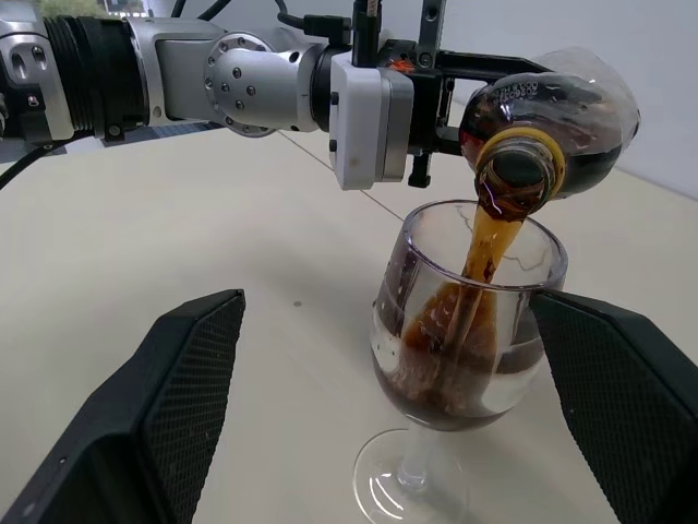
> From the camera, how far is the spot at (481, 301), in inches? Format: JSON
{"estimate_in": 5.7}
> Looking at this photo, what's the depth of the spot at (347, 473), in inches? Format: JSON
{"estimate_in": 10.0}
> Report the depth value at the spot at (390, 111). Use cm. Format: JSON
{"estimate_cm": 18.2}
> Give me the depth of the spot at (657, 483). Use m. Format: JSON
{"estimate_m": 0.062}
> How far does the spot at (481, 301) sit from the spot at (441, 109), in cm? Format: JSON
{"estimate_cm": 11.2}
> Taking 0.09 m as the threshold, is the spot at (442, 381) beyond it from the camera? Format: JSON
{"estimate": true}
